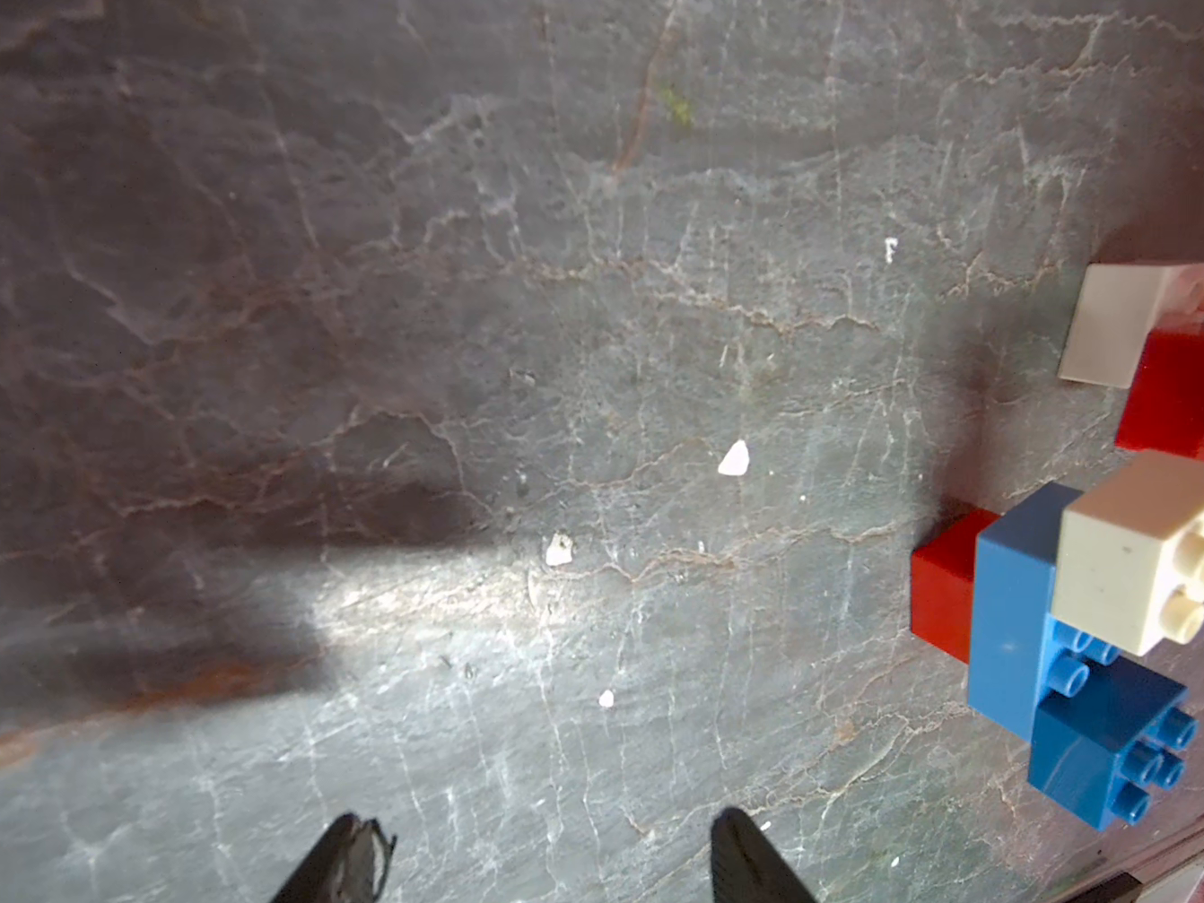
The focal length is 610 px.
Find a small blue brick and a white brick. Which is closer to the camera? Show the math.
Small blue brick: pixel (1104, 757), depth ≈ 15.9 cm
White brick: pixel (1122, 564), depth ≈ 13.5 cm
Compare the depths: 13.5 < 15.9
Answer: white brick
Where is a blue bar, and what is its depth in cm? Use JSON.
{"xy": [1015, 618], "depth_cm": 16.5}
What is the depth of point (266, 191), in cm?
8.8
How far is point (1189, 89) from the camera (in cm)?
17.4
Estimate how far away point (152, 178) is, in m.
0.082
